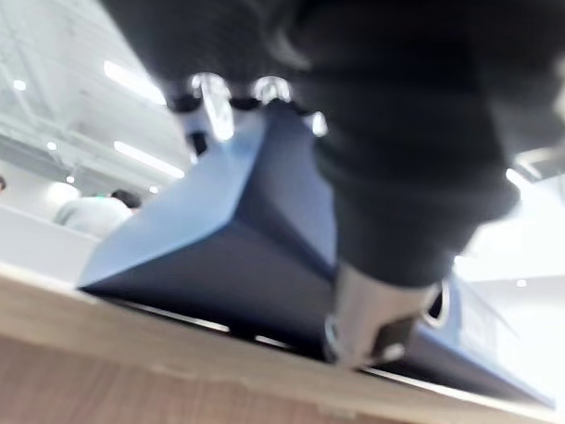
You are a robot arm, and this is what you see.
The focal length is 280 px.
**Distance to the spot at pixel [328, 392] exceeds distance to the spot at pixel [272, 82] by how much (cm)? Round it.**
5 cm.

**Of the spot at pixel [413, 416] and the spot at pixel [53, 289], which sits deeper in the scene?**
The spot at pixel [413, 416].

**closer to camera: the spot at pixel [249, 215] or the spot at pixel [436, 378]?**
The spot at pixel [249, 215].

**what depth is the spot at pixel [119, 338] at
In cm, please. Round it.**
9 cm.

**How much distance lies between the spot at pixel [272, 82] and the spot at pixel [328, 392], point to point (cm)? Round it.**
13 cm.

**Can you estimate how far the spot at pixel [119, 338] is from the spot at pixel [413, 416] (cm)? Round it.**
15 cm.

